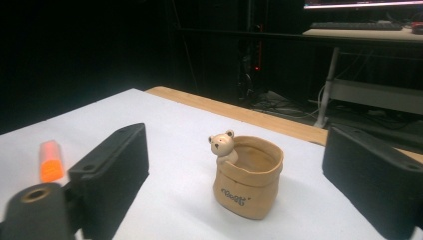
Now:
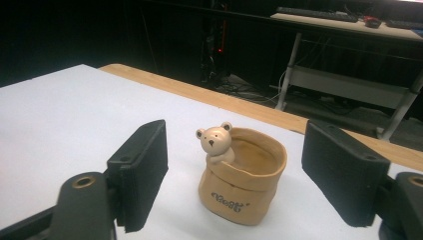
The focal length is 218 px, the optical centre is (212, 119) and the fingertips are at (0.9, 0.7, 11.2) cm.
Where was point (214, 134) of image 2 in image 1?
[219, 139]
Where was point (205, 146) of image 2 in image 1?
[213, 149]
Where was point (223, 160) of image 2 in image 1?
[228, 160]
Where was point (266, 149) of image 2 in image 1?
[270, 154]
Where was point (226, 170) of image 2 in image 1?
[230, 168]
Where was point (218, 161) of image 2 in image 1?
[224, 161]
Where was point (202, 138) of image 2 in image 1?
[211, 143]
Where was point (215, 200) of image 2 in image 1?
[225, 195]
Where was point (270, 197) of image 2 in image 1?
[272, 194]
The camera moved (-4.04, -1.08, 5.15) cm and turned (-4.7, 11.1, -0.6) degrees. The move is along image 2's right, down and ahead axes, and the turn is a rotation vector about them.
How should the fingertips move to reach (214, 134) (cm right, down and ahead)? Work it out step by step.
In image 1: (219, 139)
Lens distortion: small
With the camera's turn undone = (219, 139) rotated by (4.7, -11.1, 0.6) degrees = (176, 121)
Shift in x = 176 - 214 = -38 px
Pixels from centre = 176 - 212 = -36 px
Depth = (focal length * move right - pixels from centre * move ahead) / shift = (218 * (-4.04) - (-36) * 5.15) / (-38) = (-880.72 - (-185.4)) / (-38) = -695.32 / (-38) = 18.3 cm
Right of the camera = (x - centre x) * depth / focal length = (214 - 212) * 18.3 / 218 = 0.2 cm
Down from the camera = (y - centre y) * depth / focal length = (134 - 119) * 18.3 / 218 = 1.3 cm
From the fingertips = (right, down, depth) - fingertips = (0.2, 1.3, 18.3) - (0.9, 0.7, 11.2) = (-0.7, 0.6, 7.1) cm
Between the fingers? no
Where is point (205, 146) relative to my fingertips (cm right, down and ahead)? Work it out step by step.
In image 1: (213, 149)
Lens distortion: small
With the camera's turn undone = (213, 149) rotated by (4.7, -11.1, 0.6) degrees = (170, 131)
Shift in x = 170 - 205 = -35 px
Pixels from centre = 170 - 212 = -42 px
Depth = (focal length * move right - pixels from centre * move ahead) / shift = (218 * (-4.04) - (-42) * 5.15) / (-35) = (-880.72 - (-216.3)) / (-35) = -664.42 / (-35) = 19.0 cm
Right of the camera = (x - centre x) * depth / focal length = (205 - 212) * 19.0 / 218 = -0.6 cm
Down from the camera = (y - centre y) * depth / focal length = (146 - 119) * 19.0 / 218 = 2.4 cm
From the fingertips = (right, down, depth) - fingertips = (-0.6, 2.4, 19.0) - (0.9, 0.7, 11.2) = (-1.5, 1.7, 7.8) cm
Between the fingers? no
